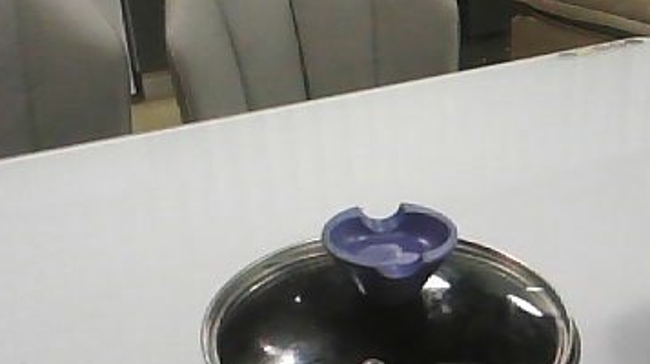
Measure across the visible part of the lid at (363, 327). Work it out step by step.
True size ≈ 17.2 cm
Edge pixels: (202, 335), (569, 317)
Apparent size = √((569 - 202)² + (335 - 317)²) = 367 px
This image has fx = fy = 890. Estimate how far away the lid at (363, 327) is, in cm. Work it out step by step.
Depth = focal length · true size / apparent size = 890 · 17.2 / 367 = 41.7 cm
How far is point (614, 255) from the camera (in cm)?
66.2
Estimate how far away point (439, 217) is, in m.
0.413
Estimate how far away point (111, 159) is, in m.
0.863
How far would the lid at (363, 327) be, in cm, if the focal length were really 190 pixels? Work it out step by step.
Depth = focal length · true size / apparent size = 190 · 17.2 / 367 = 8.9 cm
